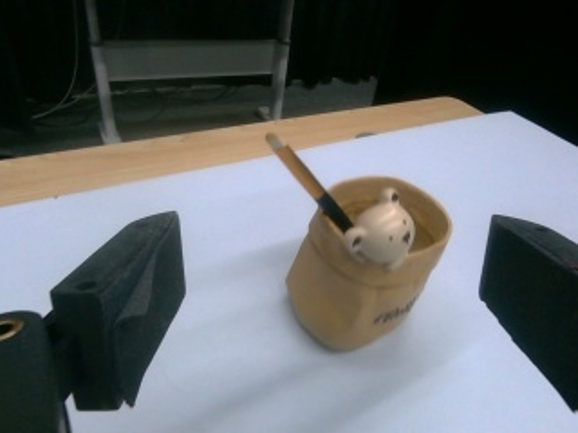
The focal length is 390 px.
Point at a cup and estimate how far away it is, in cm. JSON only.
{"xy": [354, 296], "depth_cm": 20.2}
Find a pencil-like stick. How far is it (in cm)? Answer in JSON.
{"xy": [300, 172], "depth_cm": 17.7}
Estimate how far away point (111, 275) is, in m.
0.067
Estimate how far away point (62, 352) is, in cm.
6.1
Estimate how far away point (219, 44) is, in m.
1.610
